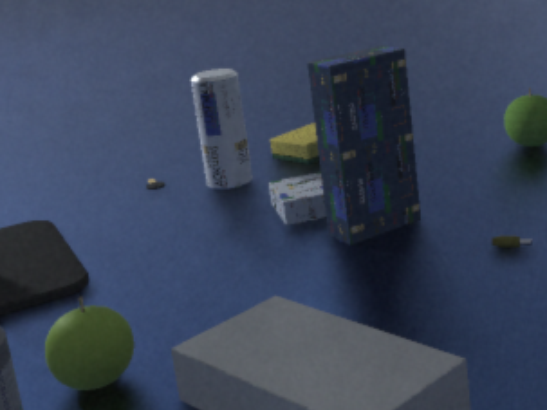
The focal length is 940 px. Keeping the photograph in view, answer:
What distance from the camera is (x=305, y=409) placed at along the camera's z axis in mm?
554

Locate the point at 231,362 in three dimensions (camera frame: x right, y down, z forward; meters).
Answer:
(-0.025, 0.100, 0.620)

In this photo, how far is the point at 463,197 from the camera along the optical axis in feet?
3.164

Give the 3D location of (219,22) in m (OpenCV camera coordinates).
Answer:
(-0.144, -0.488, 2.518)

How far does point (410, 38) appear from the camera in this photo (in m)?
1.922

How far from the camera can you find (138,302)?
0.834m

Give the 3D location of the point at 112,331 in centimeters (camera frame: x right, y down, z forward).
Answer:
(-10.9, 8.7, 68.1)

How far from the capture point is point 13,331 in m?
0.816

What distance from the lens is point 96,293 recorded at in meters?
0.866

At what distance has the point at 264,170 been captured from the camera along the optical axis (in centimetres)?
115.5

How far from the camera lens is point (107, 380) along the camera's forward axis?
68.5 centimetres

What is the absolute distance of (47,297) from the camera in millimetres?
860
